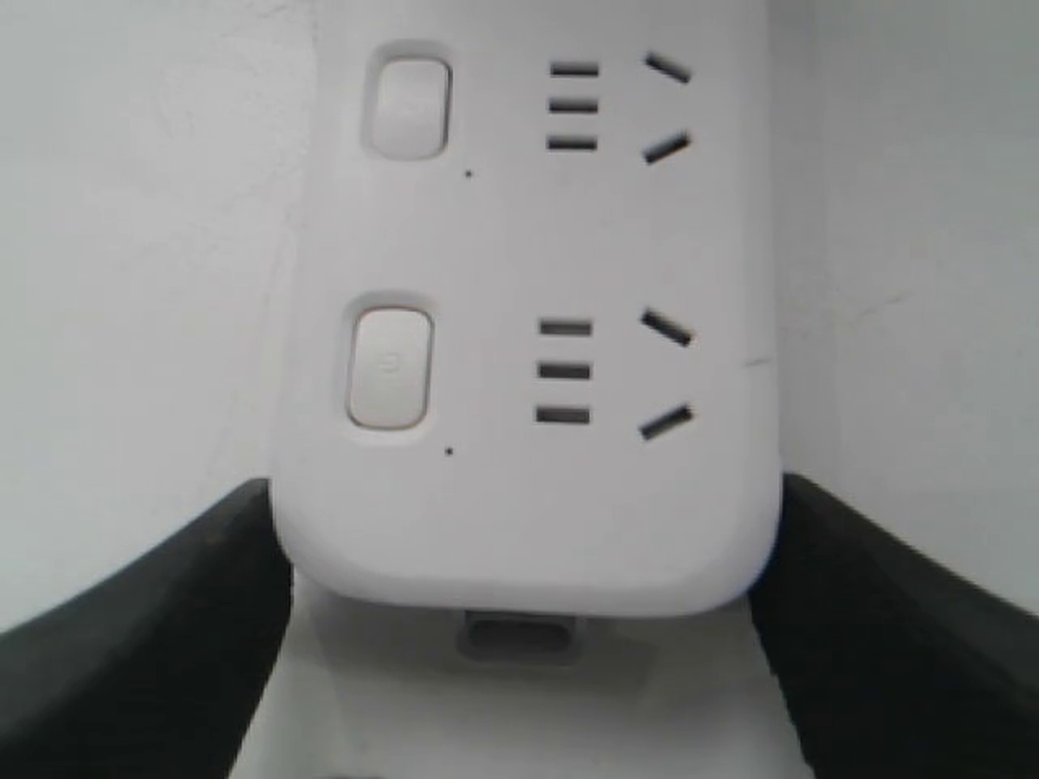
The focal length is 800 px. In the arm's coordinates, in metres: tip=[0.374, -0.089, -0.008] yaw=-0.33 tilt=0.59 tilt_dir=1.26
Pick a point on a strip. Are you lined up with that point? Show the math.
Strip: pixel (520, 489)
Going straight down, the gripper lands at: (527, 566)
Gap right in the image ≈ 0.000 m
Gap up in the image ≈ 0.009 m
Image right, in the arm's axes = (cos(yaw), sin(yaw)) = (cos(-0.33), sin(-0.33)) = (0.946, -0.324)
Image up, in the arm's axes = (-sin(yaw), cos(yaw)) = (0.324, 0.946)
Move = gap right × image right + gap up × image up = 0.000 × (0.946, -0.324) + 0.009 × (0.324, 0.946) = (0.003, 0.009) m
New position = tip + move = (0.374, -0.089) + (0.003, 0.009) = (0.377, -0.080) m
Length of the move = √(0.003² + 0.009²) = 0.009 m
Lined up (within 0.02 m)? 0.009 < 0.02, so yes
